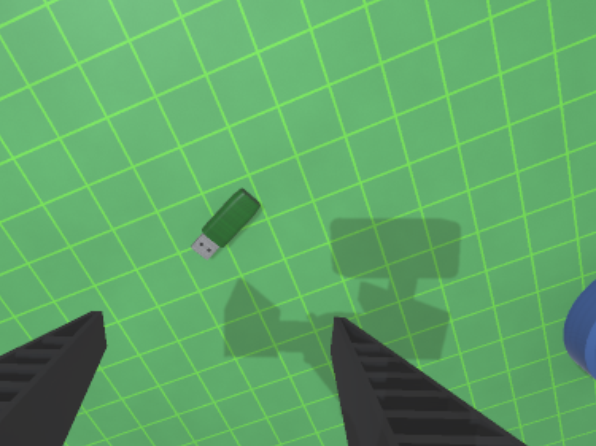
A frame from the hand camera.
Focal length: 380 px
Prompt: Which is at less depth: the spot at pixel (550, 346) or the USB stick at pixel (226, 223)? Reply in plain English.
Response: The USB stick at pixel (226, 223) is nearer the lens.

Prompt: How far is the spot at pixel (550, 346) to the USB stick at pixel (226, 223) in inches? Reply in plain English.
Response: Around 9.2 inches.

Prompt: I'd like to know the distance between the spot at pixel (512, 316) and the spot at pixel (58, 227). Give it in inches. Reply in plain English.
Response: Best guess: 11.2 inches.

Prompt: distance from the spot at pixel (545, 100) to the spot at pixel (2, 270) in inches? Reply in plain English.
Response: approx 12.4 inches

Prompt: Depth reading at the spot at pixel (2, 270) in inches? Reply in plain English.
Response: Roughly 8.0 inches from the viewpoint.

